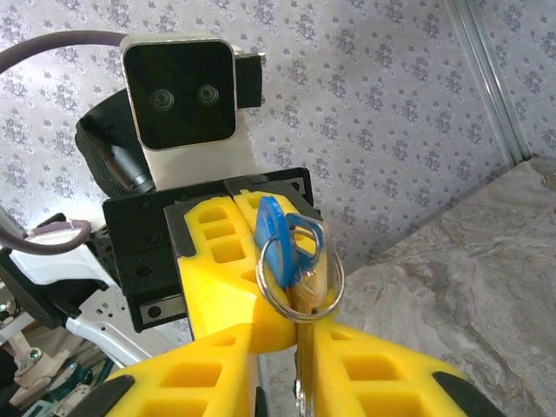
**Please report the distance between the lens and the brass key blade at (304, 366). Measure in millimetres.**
About 89 mm

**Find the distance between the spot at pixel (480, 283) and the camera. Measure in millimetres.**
About 540 mm

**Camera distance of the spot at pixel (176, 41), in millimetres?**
About 125 mm

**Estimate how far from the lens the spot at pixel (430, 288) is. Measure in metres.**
About 0.590 m

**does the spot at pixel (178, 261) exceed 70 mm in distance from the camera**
Yes

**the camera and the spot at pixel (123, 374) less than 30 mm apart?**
No

